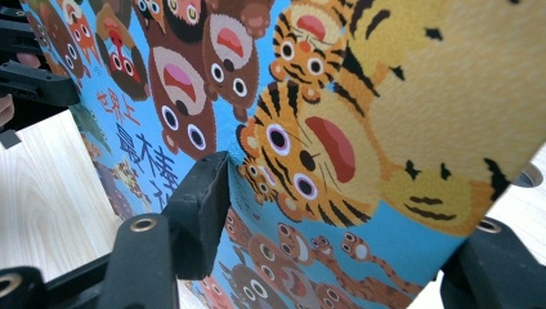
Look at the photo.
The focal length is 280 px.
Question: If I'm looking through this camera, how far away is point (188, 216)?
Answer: Around 6.9 centimeters.

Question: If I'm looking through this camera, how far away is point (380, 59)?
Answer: Around 5.0 centimeters.

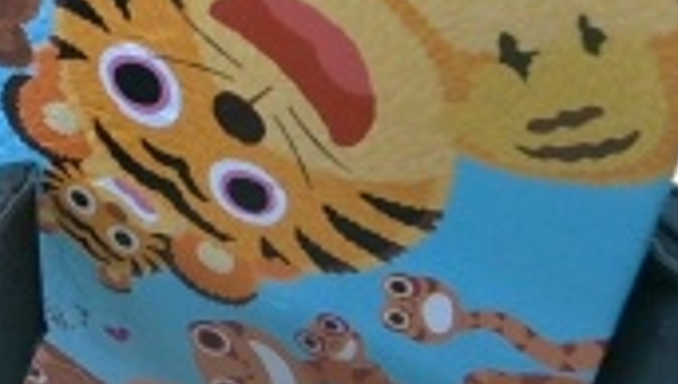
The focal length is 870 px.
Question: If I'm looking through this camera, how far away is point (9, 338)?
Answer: Around 8.1 centimeters.

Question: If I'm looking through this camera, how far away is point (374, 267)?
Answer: Around 8.1 centimeters.

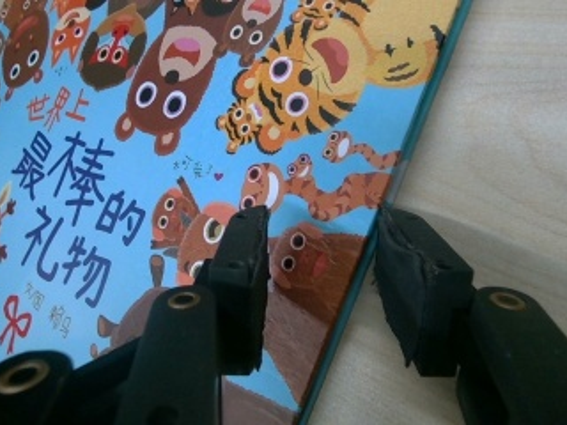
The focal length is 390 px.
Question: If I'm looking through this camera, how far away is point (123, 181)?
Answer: Around 17.4 centimeters.

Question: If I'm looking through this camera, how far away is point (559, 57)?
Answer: Around 11.0 centimeters.

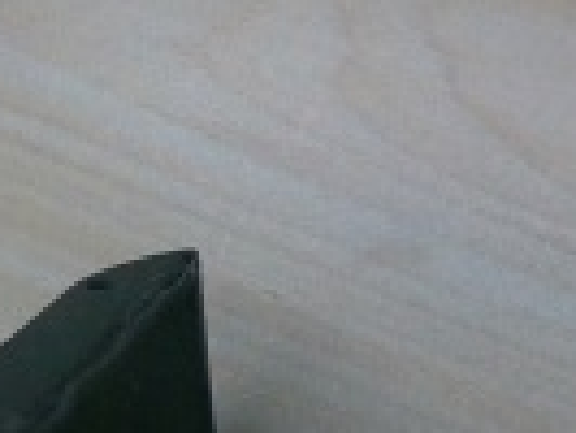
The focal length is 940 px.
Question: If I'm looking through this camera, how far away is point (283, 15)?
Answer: Around 15.1 centimeters.

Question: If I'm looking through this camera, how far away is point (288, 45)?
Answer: Around 14.8 centimeters.

